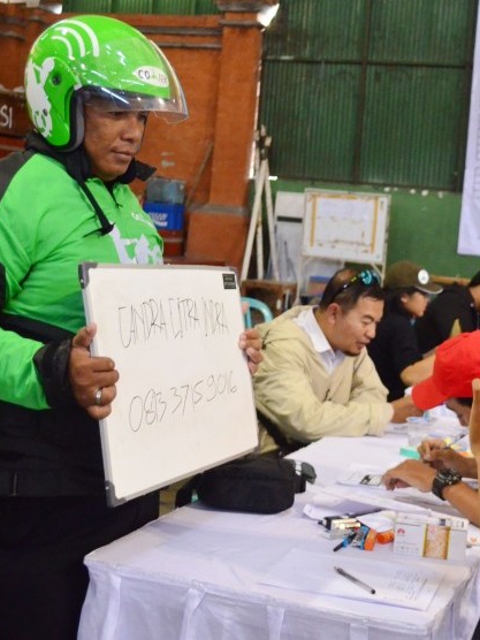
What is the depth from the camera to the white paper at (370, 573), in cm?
180.0
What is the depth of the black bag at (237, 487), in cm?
217.6
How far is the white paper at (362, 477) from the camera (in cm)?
262.7
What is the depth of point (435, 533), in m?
1.965
